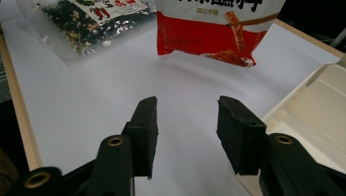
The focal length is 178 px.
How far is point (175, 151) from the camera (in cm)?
19.9
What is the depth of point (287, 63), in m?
0.323
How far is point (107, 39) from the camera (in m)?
0.302
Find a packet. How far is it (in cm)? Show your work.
Location: (216, 28)
Edge pixels: (158, 33), (266, 33)
Size in the image = 266 − 158 = 108 px
Actual size ≈ 14.1 cm
Depth = focal length × actual size / size in the image = 178 × 14.1 / 108 = 23.2 cm
